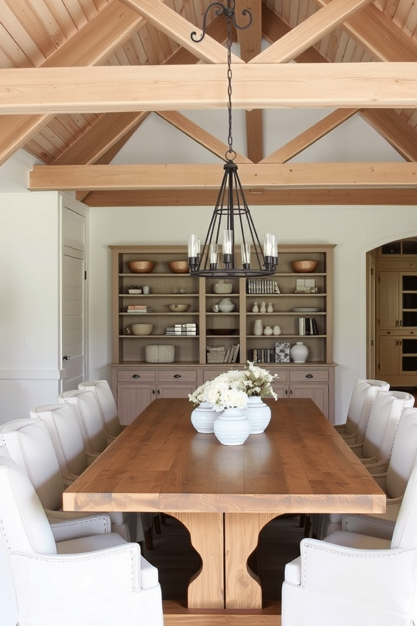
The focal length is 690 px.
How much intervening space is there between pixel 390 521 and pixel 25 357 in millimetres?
4247

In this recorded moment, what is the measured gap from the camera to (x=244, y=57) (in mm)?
6038

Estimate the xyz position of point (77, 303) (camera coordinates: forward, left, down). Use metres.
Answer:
(7.32, 1.39, -0.10)

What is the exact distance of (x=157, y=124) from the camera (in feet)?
24.1

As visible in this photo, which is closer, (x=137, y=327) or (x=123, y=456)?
(x=123, y=456)

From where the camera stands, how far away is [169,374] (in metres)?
7.32

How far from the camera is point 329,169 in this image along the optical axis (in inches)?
235

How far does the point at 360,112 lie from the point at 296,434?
423cm

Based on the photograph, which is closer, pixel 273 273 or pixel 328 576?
pixel 328 576

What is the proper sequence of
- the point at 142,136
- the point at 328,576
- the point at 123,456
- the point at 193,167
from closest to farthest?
the point at 328,576, the point at 123,456, the point at 193,167, the point at 142,136

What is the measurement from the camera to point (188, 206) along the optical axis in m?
7.57

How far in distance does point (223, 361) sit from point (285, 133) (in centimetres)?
246

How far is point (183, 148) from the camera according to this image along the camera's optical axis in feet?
24.2

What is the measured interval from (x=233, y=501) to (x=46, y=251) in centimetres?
434

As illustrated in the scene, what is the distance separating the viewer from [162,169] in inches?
238

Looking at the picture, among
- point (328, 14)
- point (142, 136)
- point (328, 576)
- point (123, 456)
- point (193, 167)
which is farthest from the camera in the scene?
point (142, 136)

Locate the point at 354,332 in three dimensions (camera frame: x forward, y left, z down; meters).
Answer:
(7.58, -1.61, 0.22)

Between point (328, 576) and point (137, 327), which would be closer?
point (328, 576)

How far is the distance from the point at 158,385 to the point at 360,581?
196 inches

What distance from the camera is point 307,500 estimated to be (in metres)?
2.59

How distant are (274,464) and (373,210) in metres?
5.04

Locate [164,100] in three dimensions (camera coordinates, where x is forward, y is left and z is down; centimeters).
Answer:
(383, 24, -117)

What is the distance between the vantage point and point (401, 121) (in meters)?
6.71
